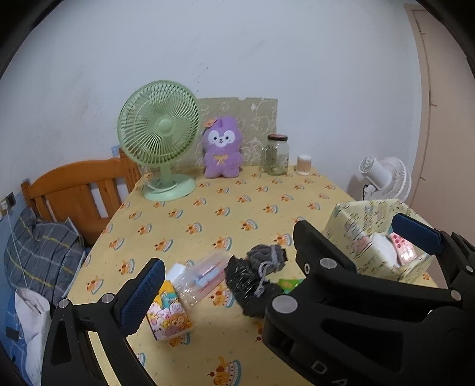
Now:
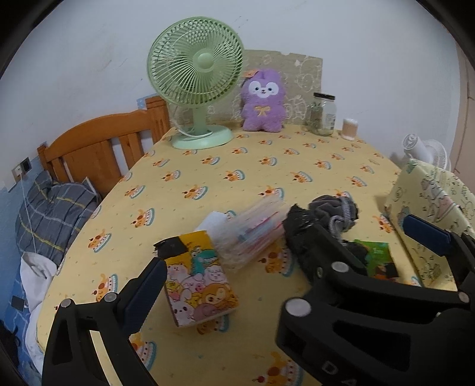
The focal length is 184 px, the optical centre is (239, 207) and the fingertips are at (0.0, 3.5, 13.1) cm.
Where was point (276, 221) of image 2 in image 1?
[220, 268]
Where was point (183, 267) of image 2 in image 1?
[157, 304]
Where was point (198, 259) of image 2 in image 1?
[165, 299]
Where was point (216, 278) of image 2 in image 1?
[177, 310]
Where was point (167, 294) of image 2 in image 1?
[148, 320]
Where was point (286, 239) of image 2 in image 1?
[226, 282]
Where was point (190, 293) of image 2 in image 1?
[162, 320]
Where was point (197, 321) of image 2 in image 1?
[168, 337]
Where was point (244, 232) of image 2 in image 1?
[197, 278]
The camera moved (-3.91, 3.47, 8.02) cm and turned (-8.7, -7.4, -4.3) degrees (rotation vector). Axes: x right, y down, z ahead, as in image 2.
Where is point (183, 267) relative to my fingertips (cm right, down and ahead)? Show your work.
Same point in image 1: (157, 304)
Lens distortion: too large to triangulate
Estimated depth ≈ 13.2 cm
Right of the camera ≈ -4.4 cm
Down from the camera ≈ 4.7 cm
From the fingertips = (right, down, depth) - fingertips = (-4.4, 4.7, 13.2) - (0.0, 3.5, 13.1) = (-4.4, 1.2, 0.1) cm
Between the fingers? maybe
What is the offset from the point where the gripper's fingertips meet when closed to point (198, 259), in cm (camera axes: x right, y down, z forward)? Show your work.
Same point in image 1: (165, 299)
Lens distortion: too large to triangulate
Estimated depth ≈ 13.7 cm
Right of the camera ≈ -3.2 cm
Down from the camera ≈ 4.1 cm
From the fingertips = (right, down, depth) - fingertips = (-3.2, 4.1, 13.7) - (0.0, 3.5, 13.1) = (-3.2, 0.6, 0.6) cm
Between the fingers? maybe
